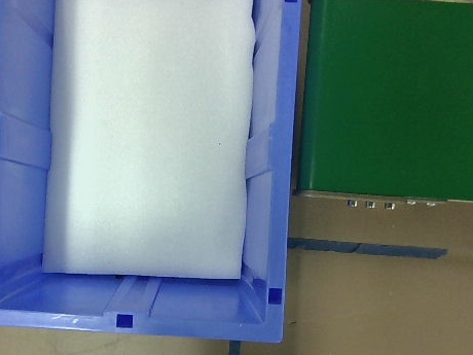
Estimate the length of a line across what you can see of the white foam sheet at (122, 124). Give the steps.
Actual span ≈ 16.7 cm
Opposite edges: (52, 121), (248, 130)
Apparent span = √((248 − 52)² + (130 − 121)²) = 196 px
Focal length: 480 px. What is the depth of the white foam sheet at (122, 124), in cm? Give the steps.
Depth = focal length × actual span / apparent span = 480 × 16.7 / 196 = 40.9 cm
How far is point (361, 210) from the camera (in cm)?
42.9
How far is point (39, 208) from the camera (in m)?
0.39
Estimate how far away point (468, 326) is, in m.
0.43
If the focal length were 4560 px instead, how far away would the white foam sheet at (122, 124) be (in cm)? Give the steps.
Depth = focal length × actual span / apparent span = 4560 × 16.7 / 196 = 388.5 cm
